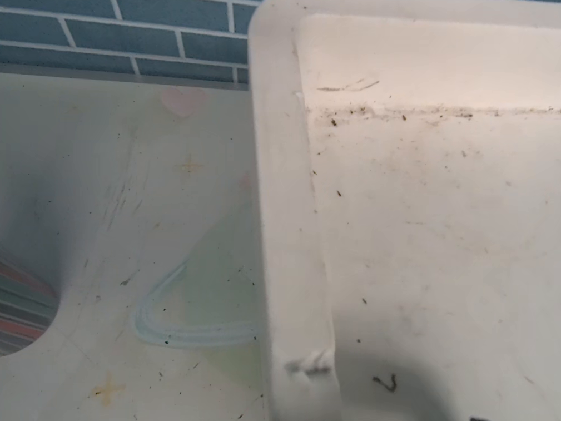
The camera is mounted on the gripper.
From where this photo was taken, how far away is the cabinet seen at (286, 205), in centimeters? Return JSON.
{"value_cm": 9.6}
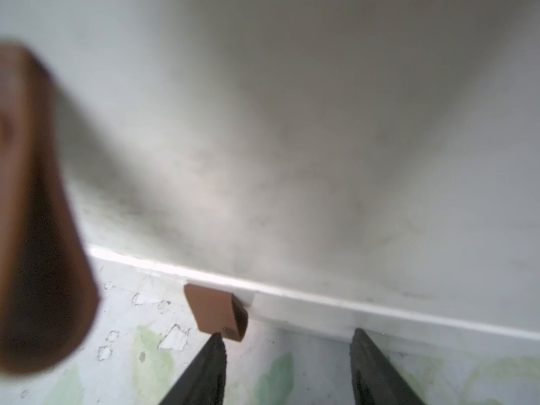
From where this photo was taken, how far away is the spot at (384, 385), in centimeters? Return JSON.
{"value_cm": 6.1}
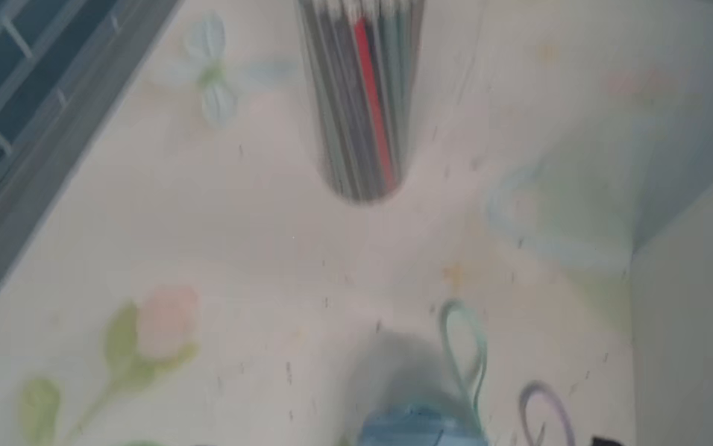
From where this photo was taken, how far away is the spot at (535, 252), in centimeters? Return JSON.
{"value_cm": 35.3}
